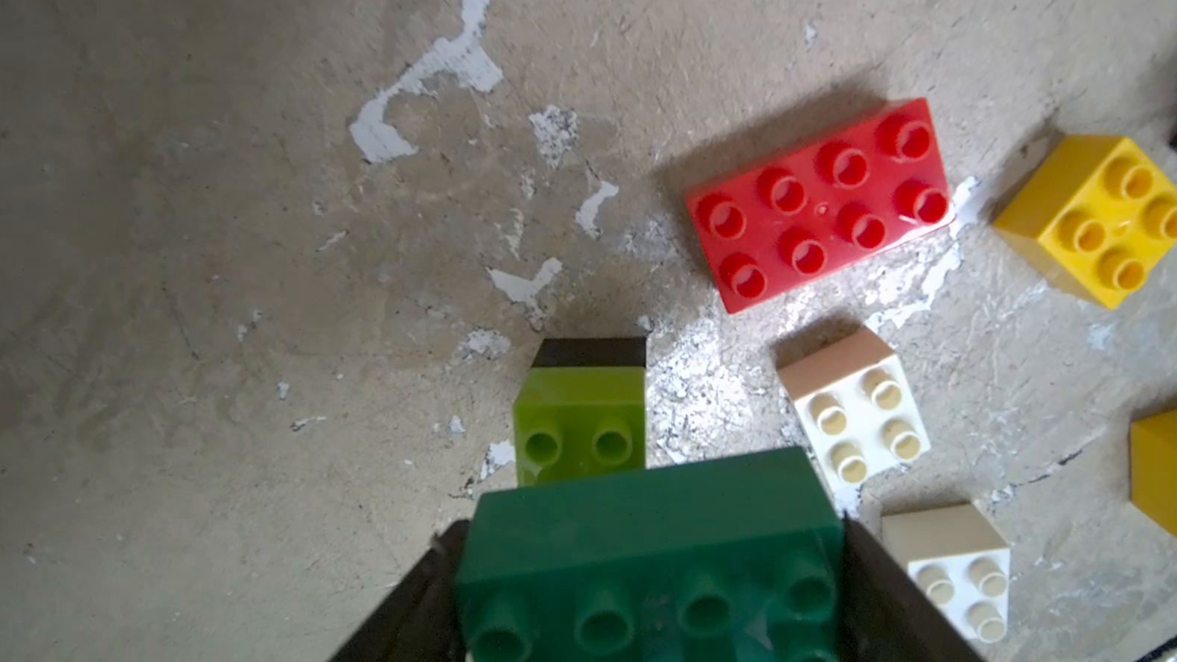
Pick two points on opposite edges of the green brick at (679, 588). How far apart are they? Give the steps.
Real span ≈ 6.0 cm
Edge pixels: (460, 621), (840, 564)
Span in pixels = √((840 - 460)² + (621 - 564)²) = 384 px
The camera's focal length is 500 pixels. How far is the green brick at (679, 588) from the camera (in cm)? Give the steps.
Distance from the camera = focal length × real span / span in pixels = 500 × 6.0 / 384 = 7.8 cm
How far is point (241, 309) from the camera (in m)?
0.15
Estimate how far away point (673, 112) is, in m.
0.14
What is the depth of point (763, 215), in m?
0.13
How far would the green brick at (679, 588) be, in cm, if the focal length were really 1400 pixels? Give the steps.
Distance from the camera = focal length × real span / span in pixels = 1400 × 6.0 / 384 = 21.9 cm
